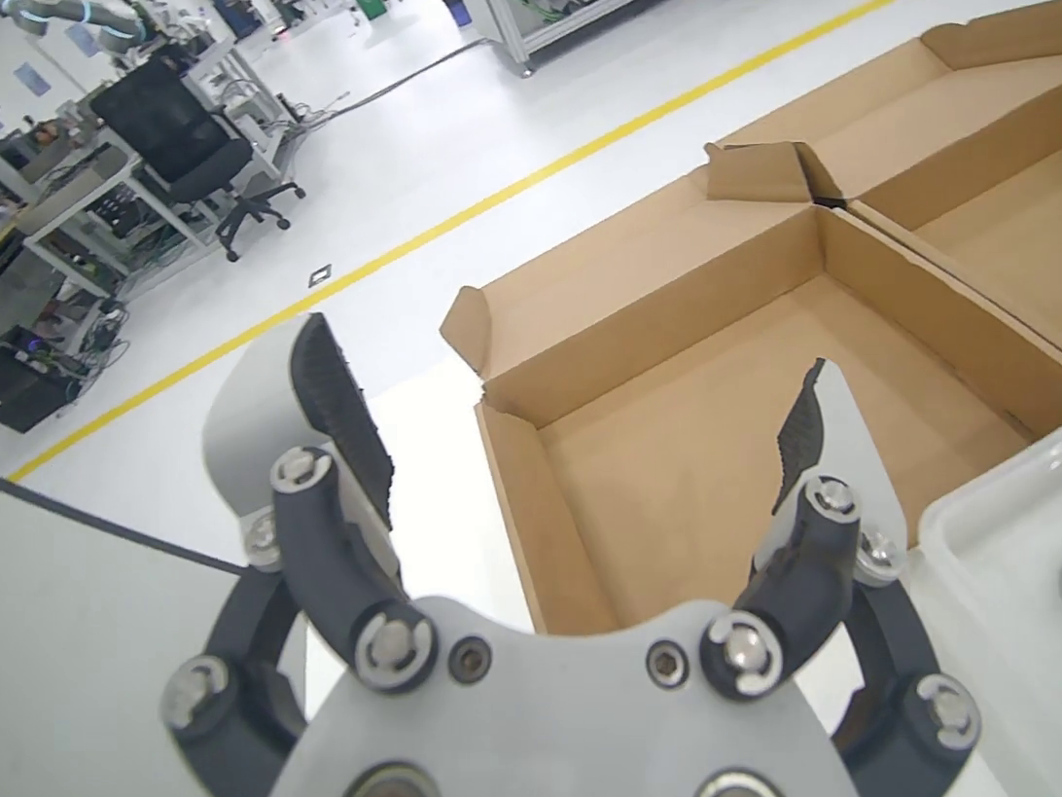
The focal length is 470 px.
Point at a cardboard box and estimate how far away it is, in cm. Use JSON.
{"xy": [642, 364], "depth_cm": 40.1}
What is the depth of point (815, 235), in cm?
38.2
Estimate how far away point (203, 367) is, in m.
2.081
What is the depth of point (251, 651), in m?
0.068
